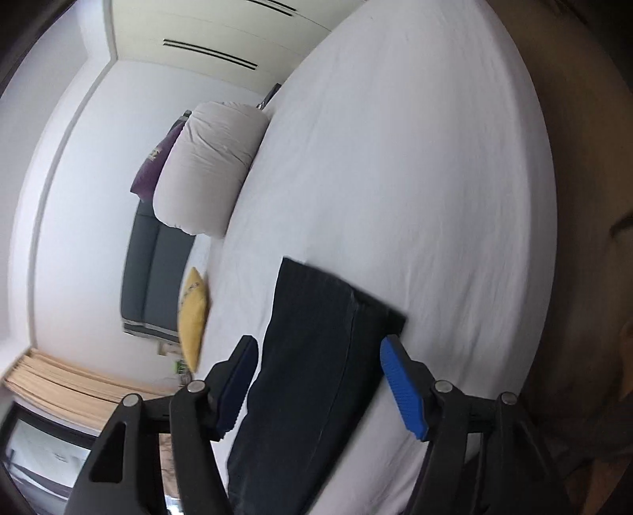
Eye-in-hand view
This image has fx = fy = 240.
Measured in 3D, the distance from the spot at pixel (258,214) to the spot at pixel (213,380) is 53.3 cm.
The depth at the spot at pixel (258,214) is 56.8 cm.
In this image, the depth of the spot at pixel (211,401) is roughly 7.0 cm.
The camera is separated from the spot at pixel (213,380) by 8.0 cm.
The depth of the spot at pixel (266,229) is 48.0 cm.
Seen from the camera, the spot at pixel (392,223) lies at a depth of 18.8 cm.
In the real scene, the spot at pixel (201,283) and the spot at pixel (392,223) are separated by 111.8 cm, point to point.
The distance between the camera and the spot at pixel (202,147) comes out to 82.1 cm.
